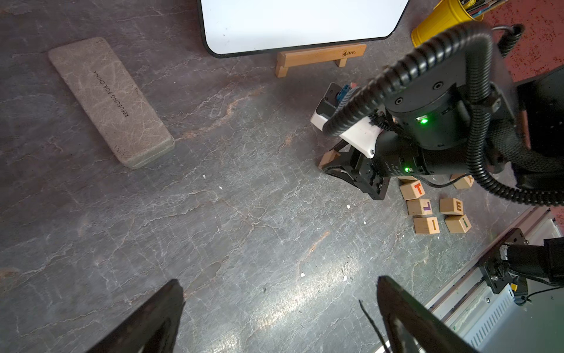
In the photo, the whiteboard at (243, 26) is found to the left of the gripper.
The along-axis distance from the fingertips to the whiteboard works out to 27.5 cm.
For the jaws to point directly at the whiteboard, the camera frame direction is up.
